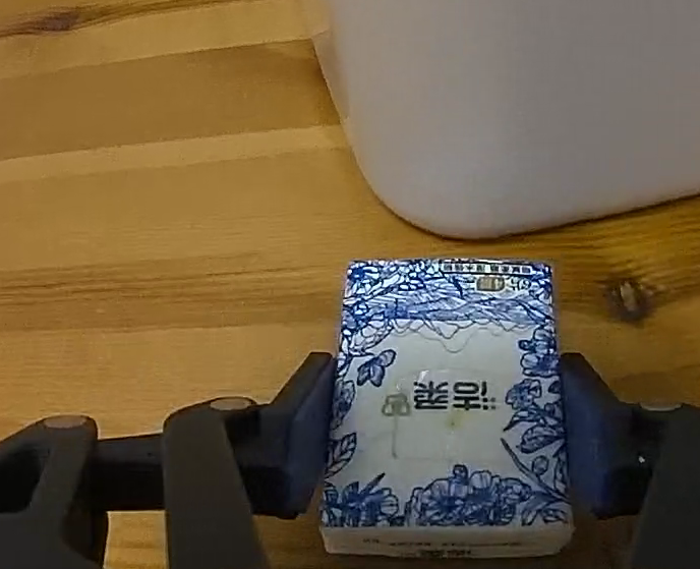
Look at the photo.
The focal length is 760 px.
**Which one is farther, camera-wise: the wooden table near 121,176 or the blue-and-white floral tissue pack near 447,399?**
the wooden table

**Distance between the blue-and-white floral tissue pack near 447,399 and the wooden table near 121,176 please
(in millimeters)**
138 mm

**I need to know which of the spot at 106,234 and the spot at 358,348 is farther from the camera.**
the spot at 106,234

